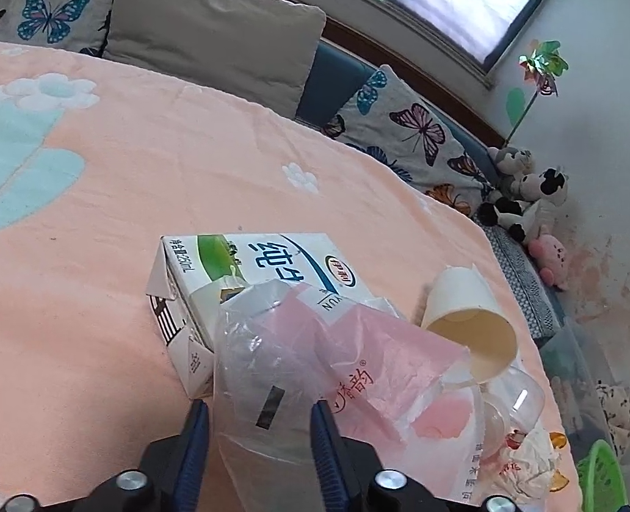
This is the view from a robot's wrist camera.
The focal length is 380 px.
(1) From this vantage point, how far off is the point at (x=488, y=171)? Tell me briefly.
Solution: Measured from the camera, the point at (x=488, y=171) is 133.1 cm away.
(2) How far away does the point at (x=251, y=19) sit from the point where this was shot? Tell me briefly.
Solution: From where the picture was taken, the point at (x=251, y=19) is about 86.5 cm away.
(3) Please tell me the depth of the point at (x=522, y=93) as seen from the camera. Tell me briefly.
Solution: The estimated depth of the point at (x=522, y=93) from the camera is 139.1 cm.
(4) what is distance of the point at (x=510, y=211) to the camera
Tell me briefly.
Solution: The camera sees the point at (x=510, y=211) at a depth of 126.7 cm.
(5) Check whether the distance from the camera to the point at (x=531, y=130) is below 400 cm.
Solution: yes
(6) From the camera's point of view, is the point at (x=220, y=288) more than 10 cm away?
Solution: yes
